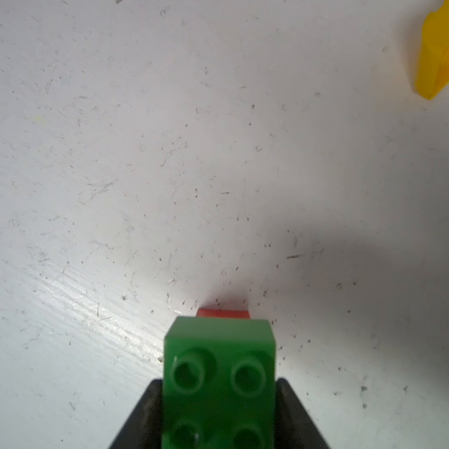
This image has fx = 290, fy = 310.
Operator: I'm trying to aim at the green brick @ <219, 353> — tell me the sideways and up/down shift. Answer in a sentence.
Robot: I'd say 0.0 inches to the left and 0.9 inches up.
